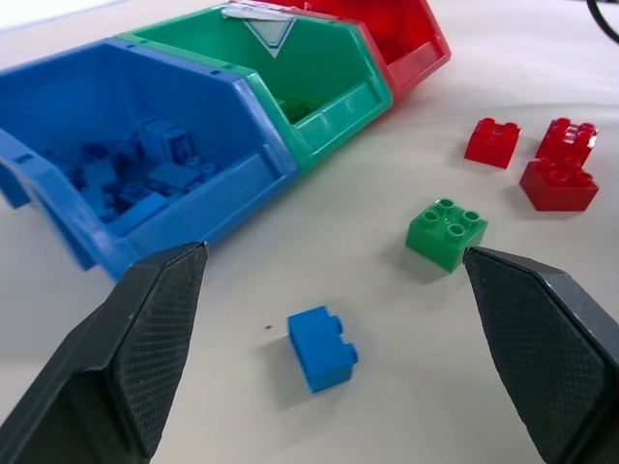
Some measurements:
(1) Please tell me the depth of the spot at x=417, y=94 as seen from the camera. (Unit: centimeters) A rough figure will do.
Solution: Roughly 38 centimeters from the viewpoint.
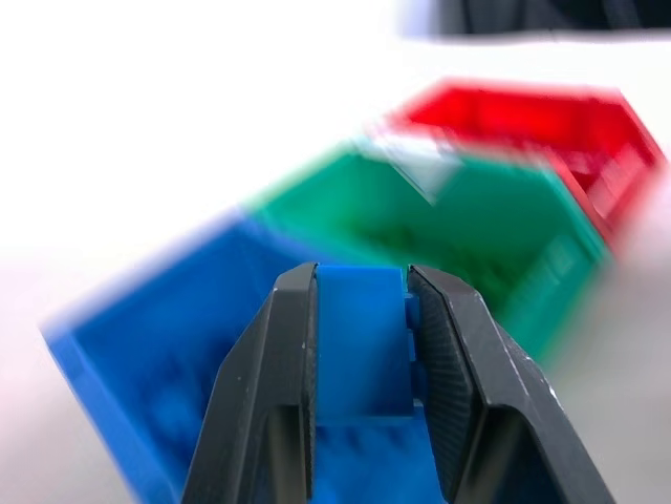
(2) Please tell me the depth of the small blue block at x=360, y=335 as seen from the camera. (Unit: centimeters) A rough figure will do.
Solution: Roughly 8 centimeters from the viewpoint.
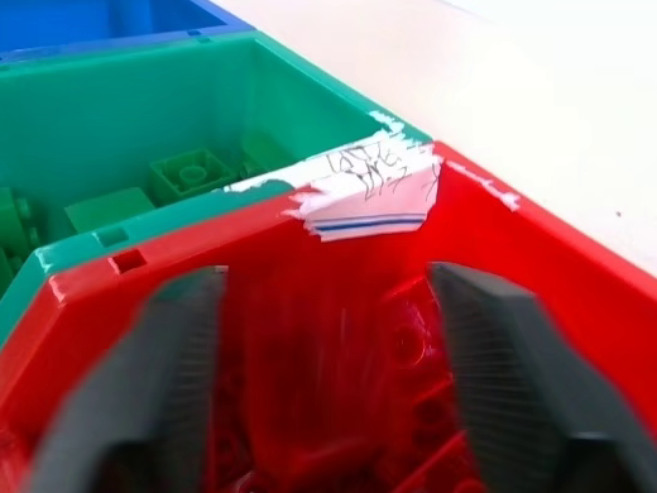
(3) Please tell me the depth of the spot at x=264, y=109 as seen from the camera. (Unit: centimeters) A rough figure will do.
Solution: Roughly 26 centimeters from the viewpoint.
